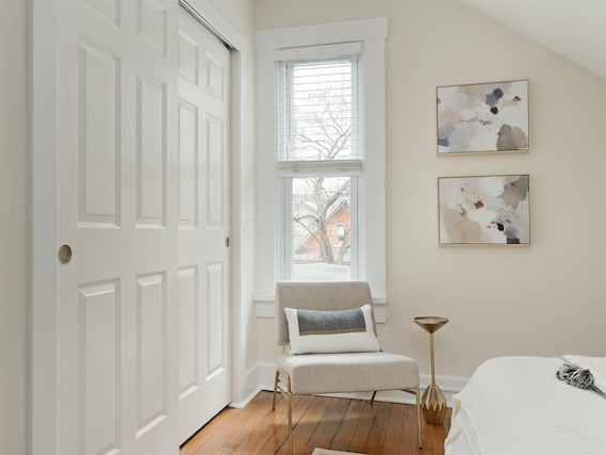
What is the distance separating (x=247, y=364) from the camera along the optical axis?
3.20 m

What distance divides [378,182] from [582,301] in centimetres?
140

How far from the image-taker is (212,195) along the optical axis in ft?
9.23

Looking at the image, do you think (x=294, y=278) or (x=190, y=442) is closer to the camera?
(x=190, y=442)

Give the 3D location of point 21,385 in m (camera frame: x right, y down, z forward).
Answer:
(-0.80, 0.45, 1.36)

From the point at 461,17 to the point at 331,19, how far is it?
835mm

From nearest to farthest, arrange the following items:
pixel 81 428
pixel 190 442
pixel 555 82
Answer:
pixel 81 428 < pixel 190 442 < pixel 555 82

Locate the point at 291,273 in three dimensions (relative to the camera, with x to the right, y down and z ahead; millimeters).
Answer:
(-82, 319, 3394)

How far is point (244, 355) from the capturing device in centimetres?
313

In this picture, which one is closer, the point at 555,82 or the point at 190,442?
the point at 190,442

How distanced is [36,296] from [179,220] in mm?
1095

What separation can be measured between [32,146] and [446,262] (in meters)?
2.47

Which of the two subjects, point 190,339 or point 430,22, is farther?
point 430,22

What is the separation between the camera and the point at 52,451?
144cm

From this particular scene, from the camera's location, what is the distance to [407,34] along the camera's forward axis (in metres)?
3.19

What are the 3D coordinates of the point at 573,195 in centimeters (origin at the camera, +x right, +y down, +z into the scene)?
(162, -19, 296)

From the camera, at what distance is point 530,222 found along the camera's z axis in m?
3.00

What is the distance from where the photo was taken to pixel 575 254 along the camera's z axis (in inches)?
116

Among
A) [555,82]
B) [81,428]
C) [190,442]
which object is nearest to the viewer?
[81,428]

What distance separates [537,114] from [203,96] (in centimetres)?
200

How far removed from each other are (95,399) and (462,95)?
2.63 m

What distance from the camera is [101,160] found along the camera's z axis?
1.74 metres

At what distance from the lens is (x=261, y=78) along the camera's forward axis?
338 cm
